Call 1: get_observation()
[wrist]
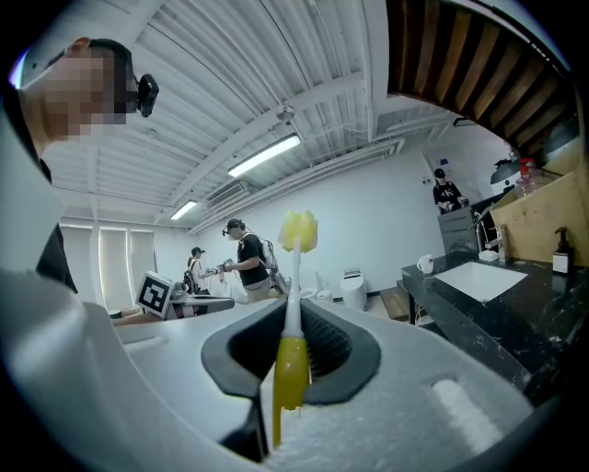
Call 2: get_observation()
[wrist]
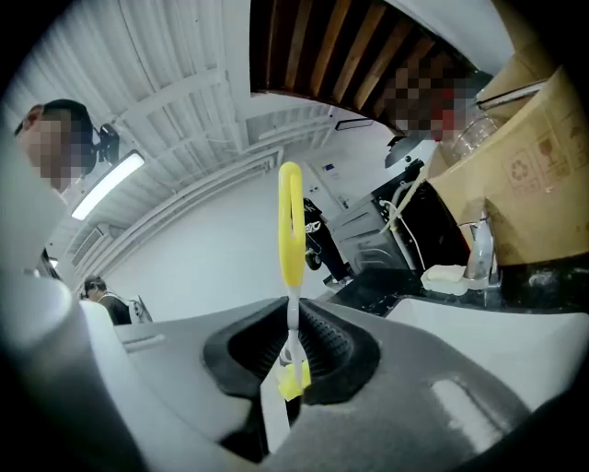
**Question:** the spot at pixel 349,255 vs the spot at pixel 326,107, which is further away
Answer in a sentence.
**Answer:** Of the spot at pixel 349,255 and the spot at pixel 326,107, the camera is farther from the spot at pixel 326,107.

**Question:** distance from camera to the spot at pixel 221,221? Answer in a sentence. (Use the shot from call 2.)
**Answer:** The spot at pixel 221,221 is at a depth of 2.1 meters.

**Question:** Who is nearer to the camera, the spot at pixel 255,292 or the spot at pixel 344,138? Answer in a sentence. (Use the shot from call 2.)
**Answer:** Of the spot at pixel 255,292 and the spot at pixel 344,138, the shallower in depth is the spot at pixel 255,292.

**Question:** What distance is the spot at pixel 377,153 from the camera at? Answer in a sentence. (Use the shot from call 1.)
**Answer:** The camera sees the spot at pixel 377,153 at a depth of 2.2 meters.

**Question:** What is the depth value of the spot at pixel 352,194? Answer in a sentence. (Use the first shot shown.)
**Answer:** The camera is separated from the spot at pixel 352,194 by 2.5 meters.

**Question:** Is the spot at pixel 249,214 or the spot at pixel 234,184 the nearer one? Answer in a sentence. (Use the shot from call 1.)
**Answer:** Looking at the spot at pixel 249,214 and the spot at pixel 234,184, the camera sits closer to the spot at pixel 234,184.

